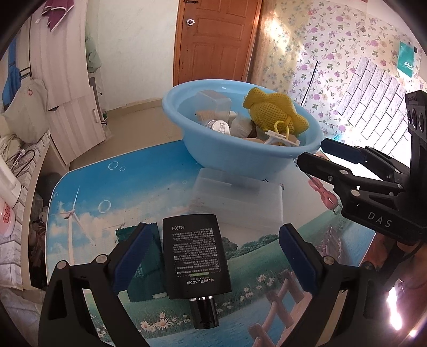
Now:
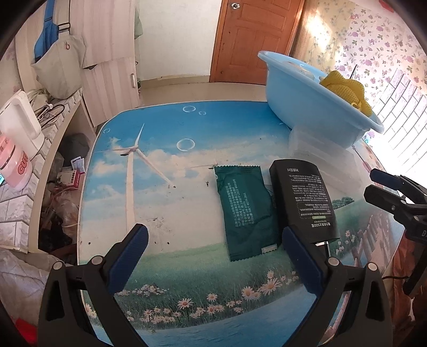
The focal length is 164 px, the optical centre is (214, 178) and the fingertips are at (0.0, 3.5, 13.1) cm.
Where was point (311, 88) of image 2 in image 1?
[202, 135]
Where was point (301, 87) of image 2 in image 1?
[194, 134]
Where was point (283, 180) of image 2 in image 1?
[166, 240]
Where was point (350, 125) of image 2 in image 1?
[263, 158]
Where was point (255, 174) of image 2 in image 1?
[150, 231]
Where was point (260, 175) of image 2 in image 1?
[157, 231]
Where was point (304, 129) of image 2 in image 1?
[208, 174]
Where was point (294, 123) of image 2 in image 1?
[205, 164]
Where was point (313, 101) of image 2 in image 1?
[209, 143]
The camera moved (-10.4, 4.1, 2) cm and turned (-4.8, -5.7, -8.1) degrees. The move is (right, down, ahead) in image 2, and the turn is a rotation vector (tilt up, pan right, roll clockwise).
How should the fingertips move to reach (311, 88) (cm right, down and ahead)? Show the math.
Match in image 1: (202, 135)
Lens distortion: too large to triangulate
Depth by eye ≈ 14.5 cm
Right of the camera ≈ 11.1 cm
Down from the camera ≈ -10.4 cm
From the fingertips = (right, down, depth) − fingertips = (11.1, -10.4, 14.5) − (0.0, 3.5, 13.1) = (11.1, -13.9, 1.4) cm
Between the fingers? no
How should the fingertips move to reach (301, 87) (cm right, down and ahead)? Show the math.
Match in image 1: (194, 134)
Lens distortion: too large to triangulate
Depth by eye ≈ 15.7 cm
Right of the camera ≈ 10.5 cm
Down from the camera ≈ -11.2 cm
From the fingertips = (right, down, depth) − fingertips = (10.5, -11.2, 15.7) − (0.0, 3.5, 13.1) = (10.5, -14.7, 2.6) cm
Between the fingers? no
